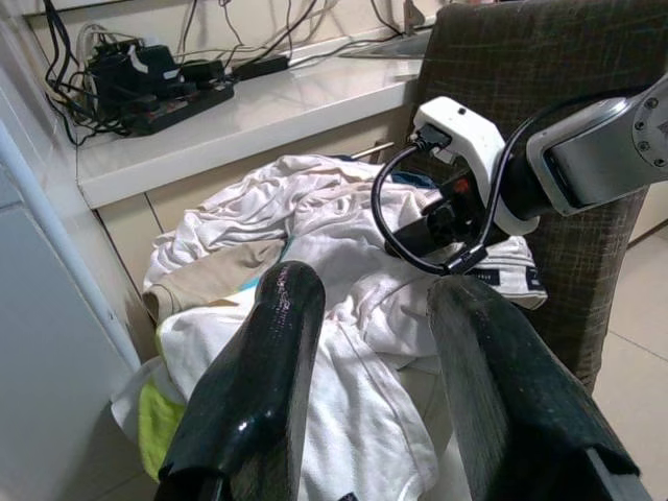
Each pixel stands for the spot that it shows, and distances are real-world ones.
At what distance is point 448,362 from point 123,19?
1077 millimetres

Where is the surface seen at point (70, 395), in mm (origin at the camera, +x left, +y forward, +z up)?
(215, 337, -113)

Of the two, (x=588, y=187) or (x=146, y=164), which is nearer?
(x=588, y=187)

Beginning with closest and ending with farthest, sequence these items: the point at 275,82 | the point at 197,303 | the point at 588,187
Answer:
the point at 588,187 → the point at 197,303 → the point at 275,82

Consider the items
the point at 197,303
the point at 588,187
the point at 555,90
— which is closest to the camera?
the point at 588,187

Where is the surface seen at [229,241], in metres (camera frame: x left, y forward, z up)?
(0.118, 0.458, 0.014)

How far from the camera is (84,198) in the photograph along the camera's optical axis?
20.80 inches

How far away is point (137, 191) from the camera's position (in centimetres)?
57.3

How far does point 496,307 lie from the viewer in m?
0.078

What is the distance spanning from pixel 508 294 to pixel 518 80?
30.9 centimetres

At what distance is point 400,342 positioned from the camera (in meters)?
0.298

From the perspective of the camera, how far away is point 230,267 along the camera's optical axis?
0.411 metres

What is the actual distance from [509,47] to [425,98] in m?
0.154

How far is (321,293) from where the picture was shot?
0.098m

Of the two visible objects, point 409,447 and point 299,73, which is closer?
point 409,447

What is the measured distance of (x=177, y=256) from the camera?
0.421 meters

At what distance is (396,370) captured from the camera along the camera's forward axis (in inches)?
11.53

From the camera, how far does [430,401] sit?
292mm

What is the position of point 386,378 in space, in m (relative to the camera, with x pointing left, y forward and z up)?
(-0.032, 0.280, -0.082)

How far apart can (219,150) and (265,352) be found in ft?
1.924

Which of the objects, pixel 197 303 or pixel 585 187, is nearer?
pixel 585 187

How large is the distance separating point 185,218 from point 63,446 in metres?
0.238

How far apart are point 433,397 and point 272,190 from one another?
307 millimetres
